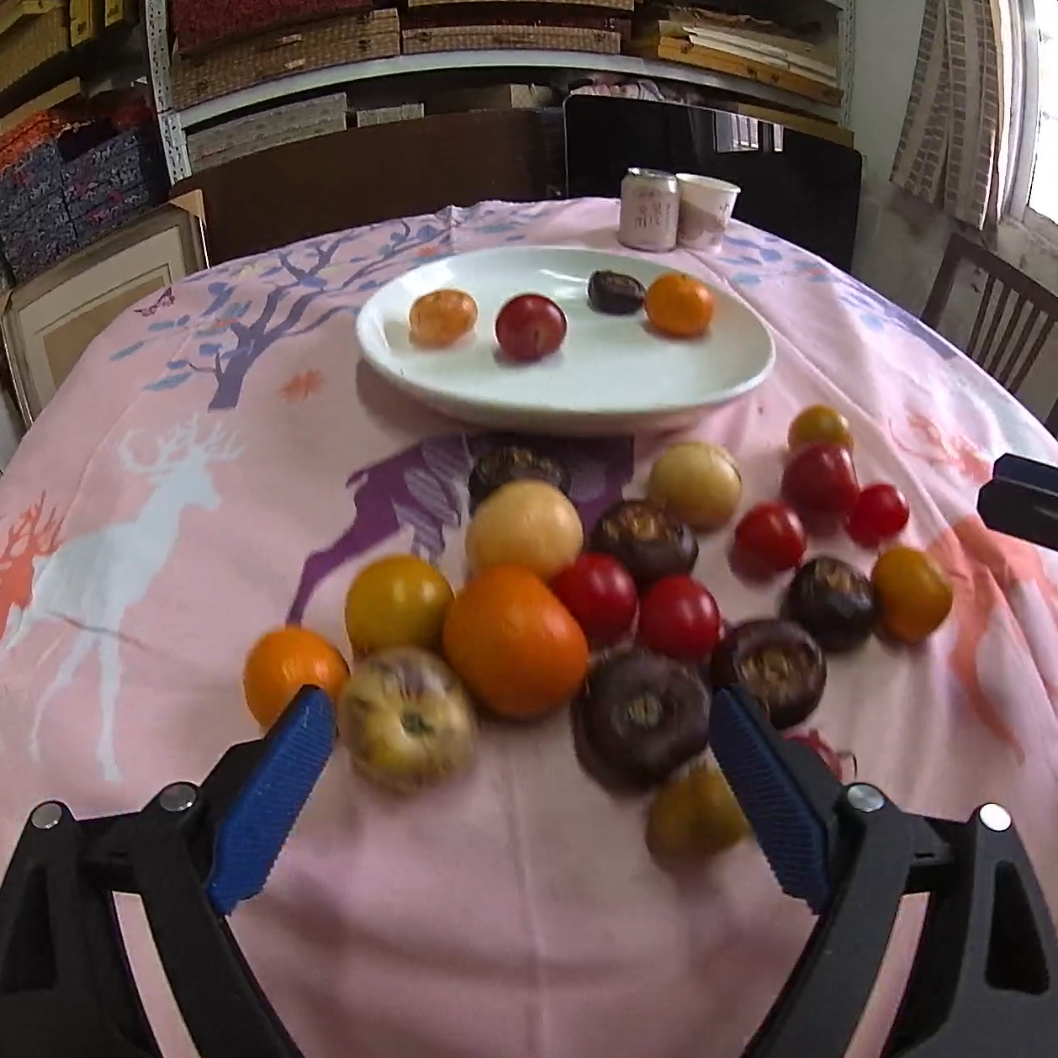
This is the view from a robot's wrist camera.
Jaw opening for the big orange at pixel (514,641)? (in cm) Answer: Looks like 3.6 centimetres.
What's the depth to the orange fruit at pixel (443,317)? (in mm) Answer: The camera is 292 millimetres from the orange fruit at pixel (443,317).
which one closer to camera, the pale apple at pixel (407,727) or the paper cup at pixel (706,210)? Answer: The pale apple, it seems.
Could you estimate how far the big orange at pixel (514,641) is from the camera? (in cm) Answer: 14.1 centimetres.
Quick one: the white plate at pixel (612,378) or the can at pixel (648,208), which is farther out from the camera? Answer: Farther: the can
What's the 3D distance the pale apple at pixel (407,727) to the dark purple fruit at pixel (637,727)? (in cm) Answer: Approximately 6.4 centimetres.
